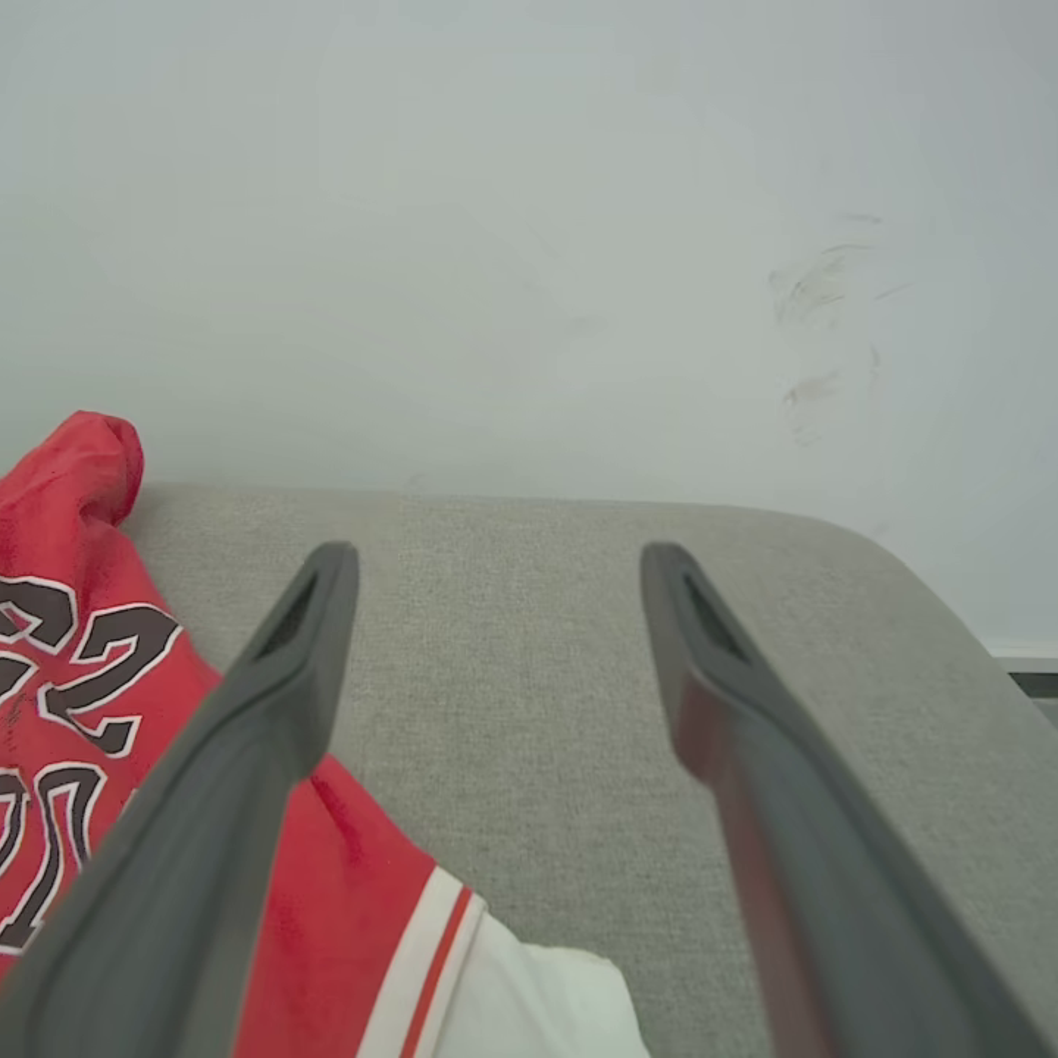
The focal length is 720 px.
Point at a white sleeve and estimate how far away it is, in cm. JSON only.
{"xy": [541, 997], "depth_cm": 20.6}
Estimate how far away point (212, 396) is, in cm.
62.2
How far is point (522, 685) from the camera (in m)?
0.32
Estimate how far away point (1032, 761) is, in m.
0.31
